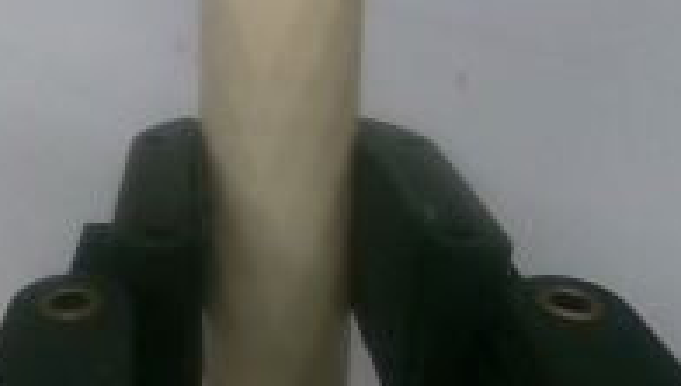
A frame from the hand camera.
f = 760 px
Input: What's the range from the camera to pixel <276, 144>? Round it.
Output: 9 centimeters
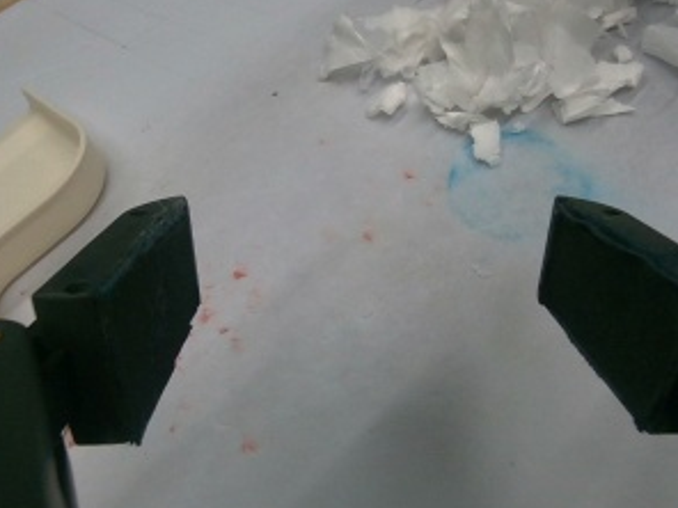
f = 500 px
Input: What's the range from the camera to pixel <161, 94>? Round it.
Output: 25 centimeters
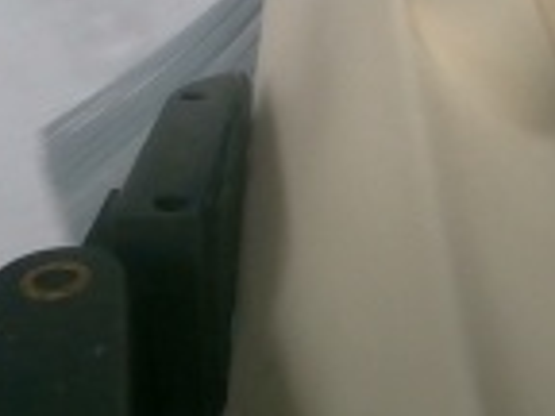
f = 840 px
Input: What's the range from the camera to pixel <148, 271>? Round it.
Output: 8 centimeters
